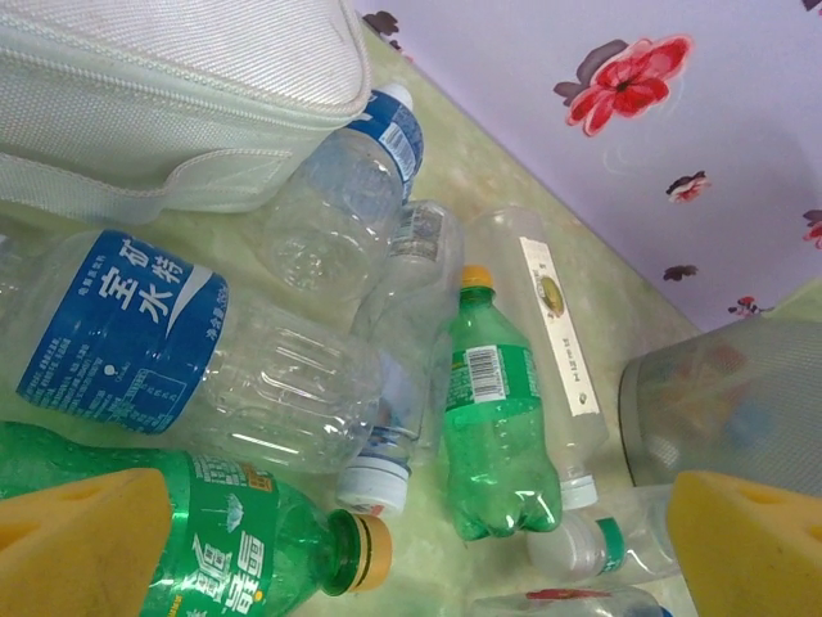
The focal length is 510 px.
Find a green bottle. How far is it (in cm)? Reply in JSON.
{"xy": [504, 482], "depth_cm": 25.7}
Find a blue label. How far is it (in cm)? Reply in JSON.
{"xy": [123, 352], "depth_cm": 15.4}
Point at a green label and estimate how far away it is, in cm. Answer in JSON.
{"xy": [224, 571], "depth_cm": 14.9}
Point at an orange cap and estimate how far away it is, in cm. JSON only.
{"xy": [475, 275], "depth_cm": 32.3}
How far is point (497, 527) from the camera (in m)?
0.252
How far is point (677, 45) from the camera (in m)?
0.442
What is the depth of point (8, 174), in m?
0.161
